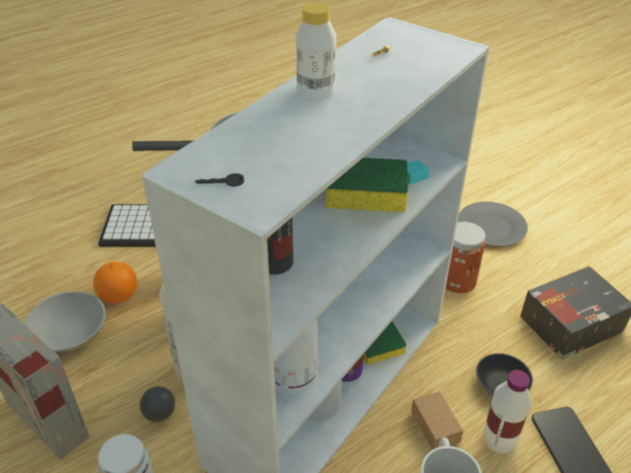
- Depth reading at the point at x=203, y=0?
(a) 1.39 meters
(b) 0.46 meters
(c) 0.80 meters
(d) 2.40 meters
- (d)
- Which is closer: the plate at x=495, y=221, the ball at x=157, y=404?
(a) the ball
(b) the plate
- (a)
- How far from the camera would you say the box at x=436, y=419 is?
(a) 0.53 meters
(b) 0.26 meters
(c) 1.08 meters
- (c)
- How far away from the viewer does the point at x=65, y=174 sit?
(a) 1.62 meters
(b) 2.30 meters
- (a)
